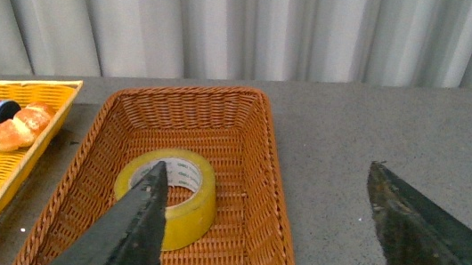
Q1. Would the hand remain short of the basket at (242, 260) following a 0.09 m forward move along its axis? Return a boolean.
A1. true

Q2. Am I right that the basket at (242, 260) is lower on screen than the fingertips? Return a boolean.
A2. true

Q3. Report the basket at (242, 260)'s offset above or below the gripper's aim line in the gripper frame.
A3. 0.267 m down

